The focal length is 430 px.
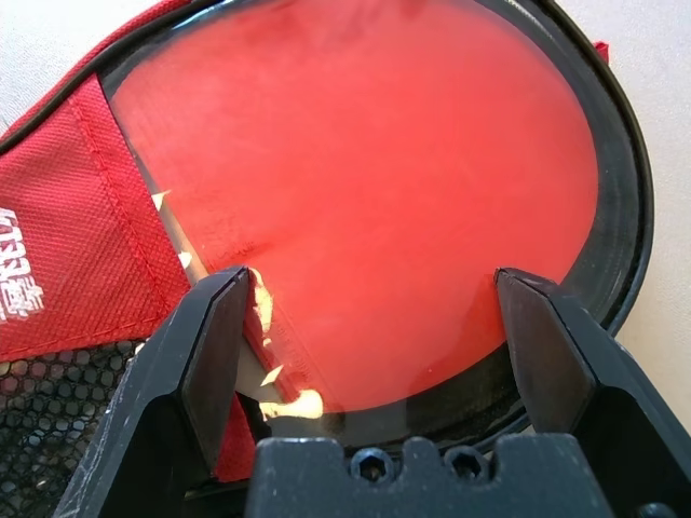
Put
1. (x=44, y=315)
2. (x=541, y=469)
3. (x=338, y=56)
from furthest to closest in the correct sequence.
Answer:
(x=338, y=56) > (x=44, y=315) > (x=541, y=469)

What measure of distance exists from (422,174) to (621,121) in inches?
2.91

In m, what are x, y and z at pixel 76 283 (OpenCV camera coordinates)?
(-0.069, 0.006, 0.111)

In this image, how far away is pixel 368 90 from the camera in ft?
0.479

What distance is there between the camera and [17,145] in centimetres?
12.6

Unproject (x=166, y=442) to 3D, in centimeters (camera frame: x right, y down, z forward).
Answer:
(-3.1, 3.3, 7.5)

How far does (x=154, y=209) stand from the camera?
0.405ft

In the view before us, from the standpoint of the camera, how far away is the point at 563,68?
155 mm

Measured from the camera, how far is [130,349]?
10.9 cm

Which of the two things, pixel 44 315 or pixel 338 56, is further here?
pixel 338 56

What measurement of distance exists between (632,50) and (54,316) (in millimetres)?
228

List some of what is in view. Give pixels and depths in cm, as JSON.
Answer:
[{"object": "paddle", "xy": [367, 182], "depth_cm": 13.6}]

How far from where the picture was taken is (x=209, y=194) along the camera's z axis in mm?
131

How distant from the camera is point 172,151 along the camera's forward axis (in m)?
0.135

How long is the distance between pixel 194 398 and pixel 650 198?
0.479 feet

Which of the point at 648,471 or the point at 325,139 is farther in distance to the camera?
the point at 325,139

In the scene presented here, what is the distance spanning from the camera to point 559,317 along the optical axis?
0.089 metres

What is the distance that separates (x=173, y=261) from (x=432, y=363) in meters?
0.078
